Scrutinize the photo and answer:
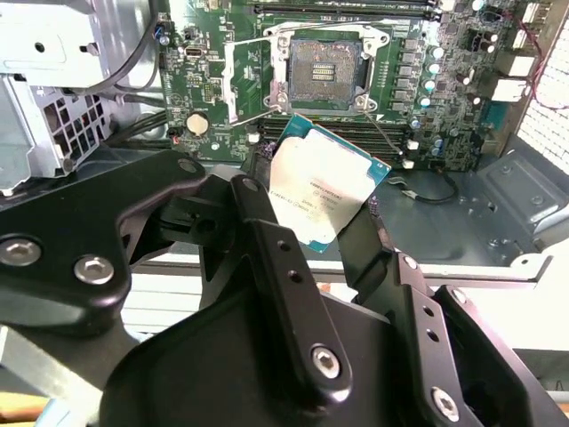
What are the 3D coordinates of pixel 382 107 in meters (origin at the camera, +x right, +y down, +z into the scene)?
(0.090, -0.095, 0.319)

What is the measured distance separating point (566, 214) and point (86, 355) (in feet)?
0.879

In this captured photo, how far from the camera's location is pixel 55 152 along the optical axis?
10.57 inches

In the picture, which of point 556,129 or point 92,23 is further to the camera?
point 556,129

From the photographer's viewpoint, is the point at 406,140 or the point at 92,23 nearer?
the point at 92,23

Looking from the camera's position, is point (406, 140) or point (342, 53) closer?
point (342, 53)

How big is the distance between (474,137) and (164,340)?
1.127ft

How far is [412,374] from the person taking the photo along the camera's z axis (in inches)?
2.85

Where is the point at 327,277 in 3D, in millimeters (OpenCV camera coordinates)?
(29, 44, 234)

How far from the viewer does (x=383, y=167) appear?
0.468 ft

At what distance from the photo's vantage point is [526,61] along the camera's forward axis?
0.268 metres

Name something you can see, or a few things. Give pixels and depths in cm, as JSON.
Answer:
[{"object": "cpu cover", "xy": [247, 84], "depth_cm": 31.1}]

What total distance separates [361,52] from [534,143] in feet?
0.505

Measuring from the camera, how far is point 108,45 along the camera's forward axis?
1.011 ft

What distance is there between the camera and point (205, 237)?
10.9 centimetres

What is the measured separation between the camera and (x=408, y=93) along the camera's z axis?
0.310 meters

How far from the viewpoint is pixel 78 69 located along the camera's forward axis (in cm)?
22.8

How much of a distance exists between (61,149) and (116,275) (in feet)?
0.859
